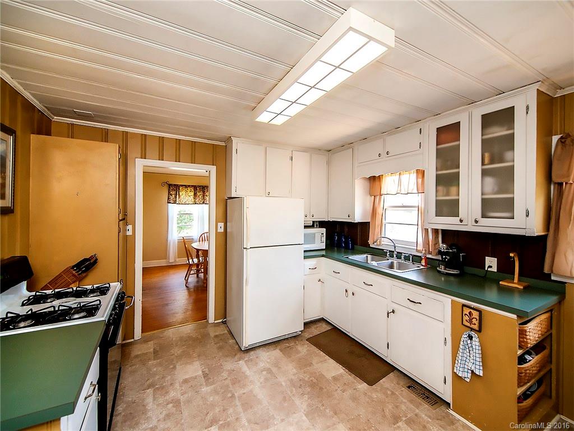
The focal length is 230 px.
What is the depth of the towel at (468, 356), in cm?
161.4
